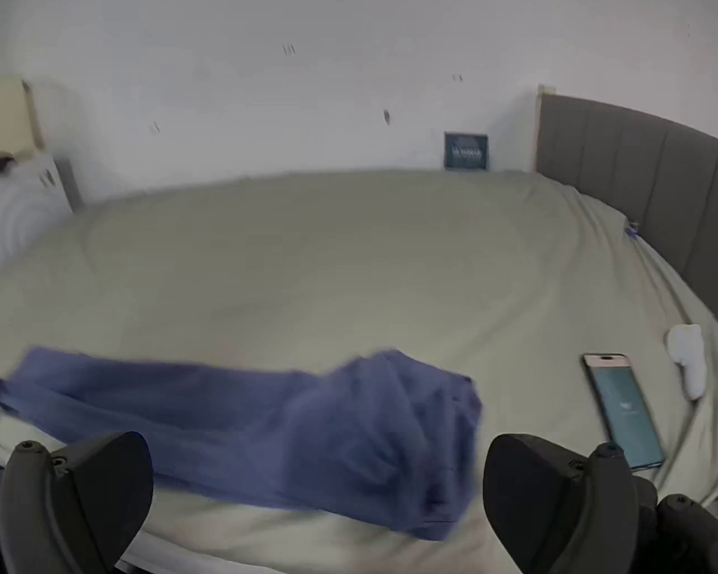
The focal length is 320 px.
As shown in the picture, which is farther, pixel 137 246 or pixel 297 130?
pixel 297 130

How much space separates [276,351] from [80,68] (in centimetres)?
167.8

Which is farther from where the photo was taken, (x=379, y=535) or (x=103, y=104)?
(x=103, y=104)

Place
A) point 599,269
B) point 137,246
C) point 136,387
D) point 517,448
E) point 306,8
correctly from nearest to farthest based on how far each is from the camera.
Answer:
point 517,448 → point 136,387 → point 599,269 → point 137,246 → point 306,8

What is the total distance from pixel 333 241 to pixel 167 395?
0.405 meters

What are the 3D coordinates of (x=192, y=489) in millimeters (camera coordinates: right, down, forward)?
(-149, 191, 228)

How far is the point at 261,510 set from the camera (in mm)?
222

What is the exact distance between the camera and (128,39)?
0.816 meters

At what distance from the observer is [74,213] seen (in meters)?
0.989

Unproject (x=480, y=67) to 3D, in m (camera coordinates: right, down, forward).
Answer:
(0.479, -0.810, 0.958)

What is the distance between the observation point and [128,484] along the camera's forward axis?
0.062 metres

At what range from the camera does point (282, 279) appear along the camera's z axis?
507 mm

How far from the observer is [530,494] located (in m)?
0.064

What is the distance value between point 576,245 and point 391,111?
835 mm

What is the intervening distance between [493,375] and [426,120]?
1.050 m

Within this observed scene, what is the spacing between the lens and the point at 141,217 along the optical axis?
0.825 metres

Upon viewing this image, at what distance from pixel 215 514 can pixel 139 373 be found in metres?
0.215

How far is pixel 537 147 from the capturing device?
3.292 feet

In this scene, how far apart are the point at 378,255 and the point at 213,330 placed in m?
0.302

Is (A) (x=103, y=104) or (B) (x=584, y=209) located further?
(A) (x=103, y=104)

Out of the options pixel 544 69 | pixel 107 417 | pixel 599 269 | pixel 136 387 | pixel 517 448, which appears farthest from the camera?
pixel 544 69

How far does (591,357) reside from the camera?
33.9 cm

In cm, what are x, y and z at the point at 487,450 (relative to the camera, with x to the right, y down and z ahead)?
(12.5, 15.2, 26.2)
